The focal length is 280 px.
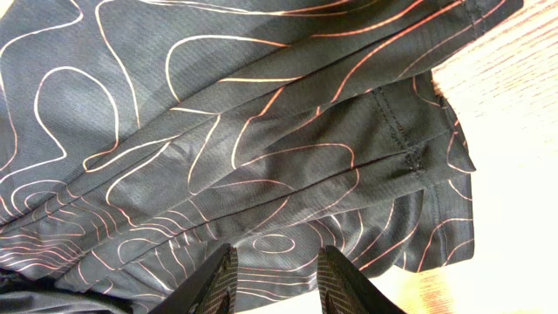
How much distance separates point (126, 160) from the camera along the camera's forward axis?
155mm

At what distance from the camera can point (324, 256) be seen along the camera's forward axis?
8.8 centimetres

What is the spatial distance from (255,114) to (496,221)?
0.159m

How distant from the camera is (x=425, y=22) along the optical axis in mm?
103

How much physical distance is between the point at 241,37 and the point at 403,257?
14.9 centimetres

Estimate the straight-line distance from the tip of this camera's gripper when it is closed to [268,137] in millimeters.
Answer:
61

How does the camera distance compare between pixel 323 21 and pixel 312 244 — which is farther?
pixel 312 244

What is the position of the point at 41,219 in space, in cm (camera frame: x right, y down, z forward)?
(-17.0, 4.6, 20.2)

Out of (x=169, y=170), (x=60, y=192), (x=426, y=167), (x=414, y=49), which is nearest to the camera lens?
(x=414, y=49)

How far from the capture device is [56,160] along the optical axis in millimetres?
167

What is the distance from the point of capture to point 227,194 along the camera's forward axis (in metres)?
0.168

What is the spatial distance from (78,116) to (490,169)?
0.217 meters

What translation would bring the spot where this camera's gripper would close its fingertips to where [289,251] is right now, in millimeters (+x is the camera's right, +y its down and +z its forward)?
(9, 34, 109)

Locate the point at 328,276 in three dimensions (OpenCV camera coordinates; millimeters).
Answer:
(15, 35, 82)

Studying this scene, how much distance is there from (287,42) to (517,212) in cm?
16.4

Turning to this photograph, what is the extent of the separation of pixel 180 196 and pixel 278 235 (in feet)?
0.229

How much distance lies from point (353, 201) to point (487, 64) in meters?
0.082

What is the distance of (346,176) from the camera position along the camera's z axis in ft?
0.453

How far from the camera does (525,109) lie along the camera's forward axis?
12.6cm

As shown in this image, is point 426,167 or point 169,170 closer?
point 426,167

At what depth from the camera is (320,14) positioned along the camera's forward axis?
11.2 cm

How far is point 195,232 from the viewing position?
19.6 cm

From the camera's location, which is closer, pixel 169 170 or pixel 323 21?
pixel 323 21

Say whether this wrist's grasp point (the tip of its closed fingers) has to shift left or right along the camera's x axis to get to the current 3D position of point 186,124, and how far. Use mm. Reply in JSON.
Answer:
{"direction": "left", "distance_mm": 44}

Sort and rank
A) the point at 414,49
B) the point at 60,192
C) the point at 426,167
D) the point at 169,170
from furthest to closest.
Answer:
the point at 60,192 > the point at 169,170 > the point at 426,167 > the point at 414,49

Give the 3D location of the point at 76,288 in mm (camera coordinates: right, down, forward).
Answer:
(-194, 128, 271)

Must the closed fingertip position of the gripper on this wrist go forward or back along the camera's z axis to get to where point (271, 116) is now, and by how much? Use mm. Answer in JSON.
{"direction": "forward", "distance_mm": 36}
